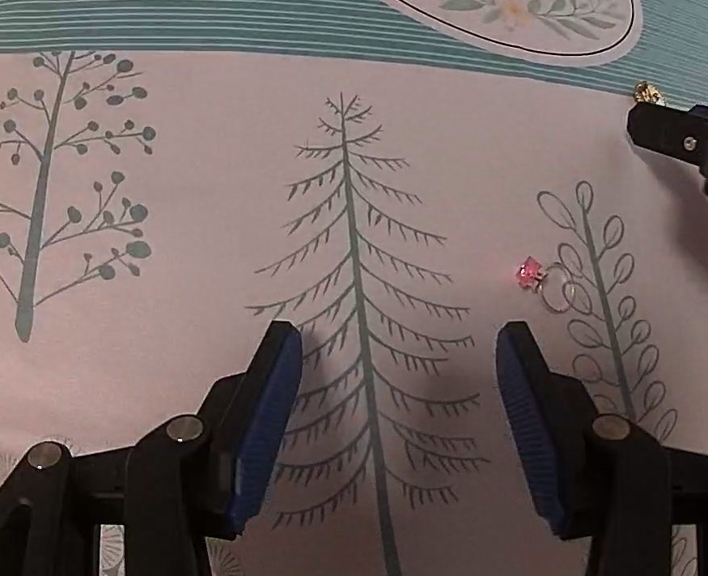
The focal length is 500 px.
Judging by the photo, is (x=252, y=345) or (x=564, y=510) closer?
(x=564, y=510)

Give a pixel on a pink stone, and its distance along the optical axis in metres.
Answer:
(530, 272), 0.155 metres

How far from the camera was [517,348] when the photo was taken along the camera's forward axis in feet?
0.348

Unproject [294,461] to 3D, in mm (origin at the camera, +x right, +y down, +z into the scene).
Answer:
(-16, 46, 127)

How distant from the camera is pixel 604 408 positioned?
0.473ft

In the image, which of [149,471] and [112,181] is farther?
[112,181]

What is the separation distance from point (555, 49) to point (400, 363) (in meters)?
0.161

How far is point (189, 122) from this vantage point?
0.151 meters

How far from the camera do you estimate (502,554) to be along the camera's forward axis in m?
0.126

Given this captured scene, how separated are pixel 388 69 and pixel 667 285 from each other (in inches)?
5.38

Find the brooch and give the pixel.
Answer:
[646, 91]

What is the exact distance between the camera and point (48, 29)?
0.153 metres

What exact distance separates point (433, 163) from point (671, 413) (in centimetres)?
12.5

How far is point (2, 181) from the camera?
133 millimetres

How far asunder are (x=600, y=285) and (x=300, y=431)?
11.0 cm

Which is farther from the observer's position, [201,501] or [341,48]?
[341,48]

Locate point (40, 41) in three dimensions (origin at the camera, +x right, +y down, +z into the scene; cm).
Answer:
(-12.8, -8.9, 15.1)

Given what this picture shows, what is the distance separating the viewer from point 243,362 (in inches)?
5.22

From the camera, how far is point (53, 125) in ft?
0.466
